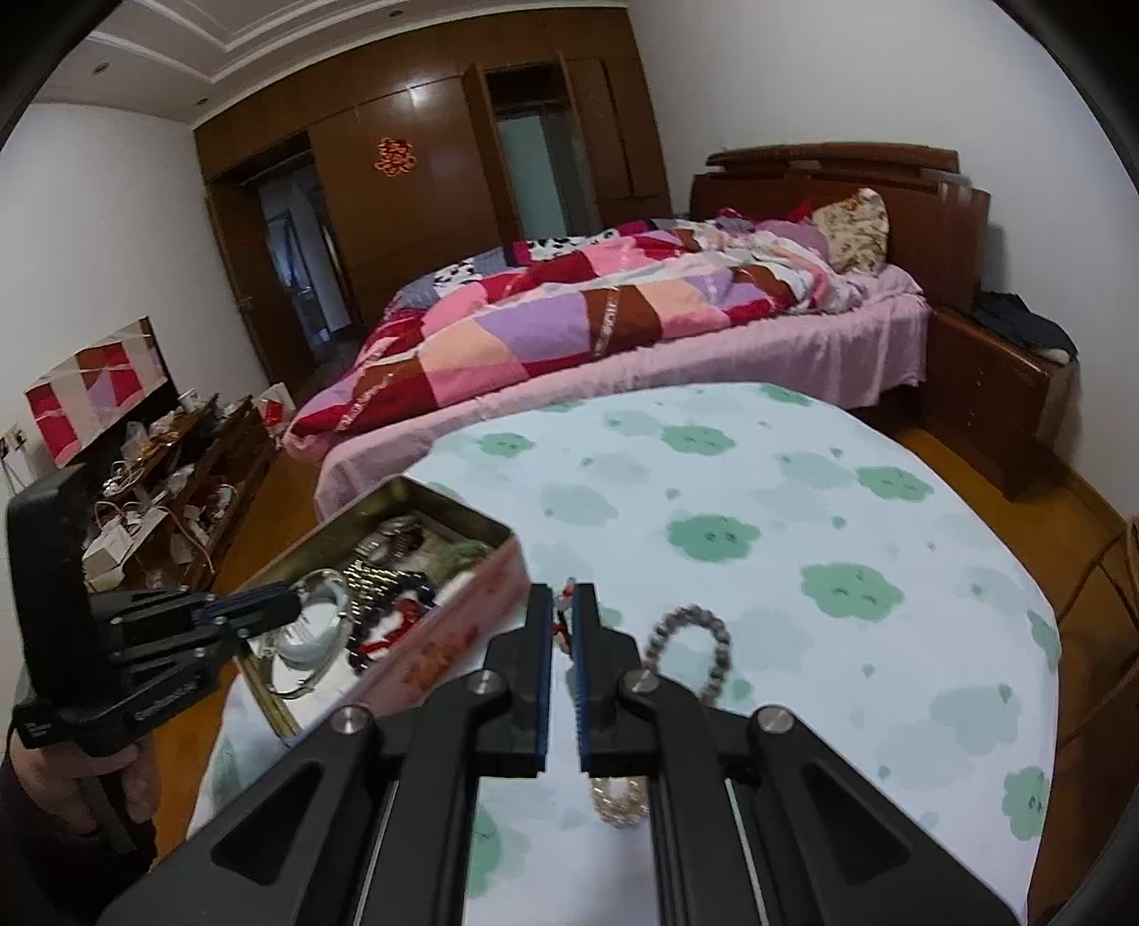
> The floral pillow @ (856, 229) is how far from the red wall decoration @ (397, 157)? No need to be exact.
118 in.
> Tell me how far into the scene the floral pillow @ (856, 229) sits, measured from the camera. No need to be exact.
45 in.
